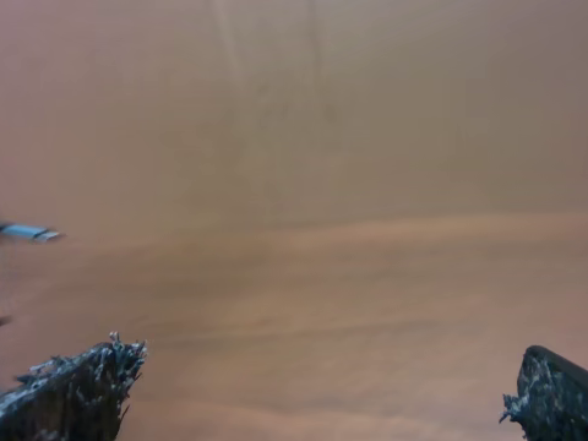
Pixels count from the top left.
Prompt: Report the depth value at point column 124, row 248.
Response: Around 78.1 centimetres.

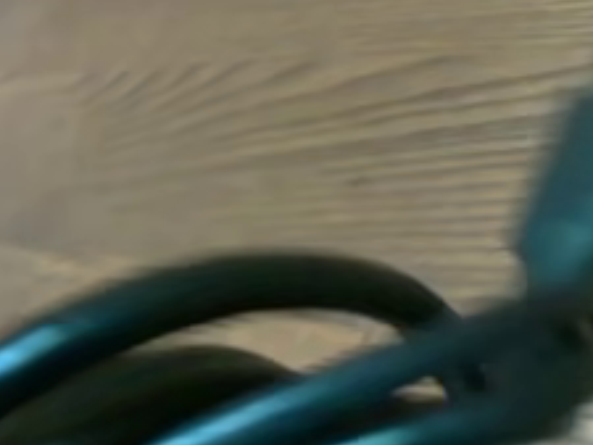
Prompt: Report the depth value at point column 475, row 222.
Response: Around 34.5 centimetres.

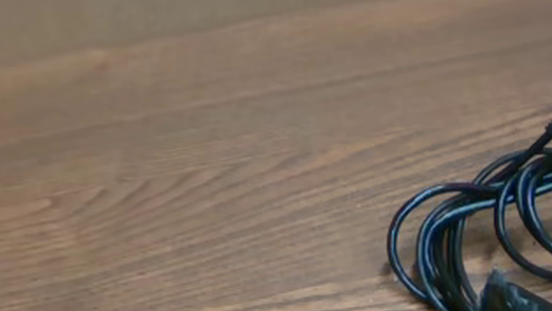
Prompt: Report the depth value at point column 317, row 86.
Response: Around 48.2 centimetres.

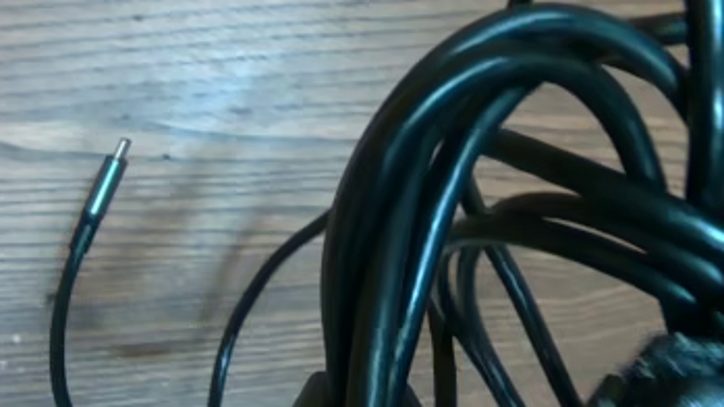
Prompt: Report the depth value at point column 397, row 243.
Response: Around 7.6 centimetres.

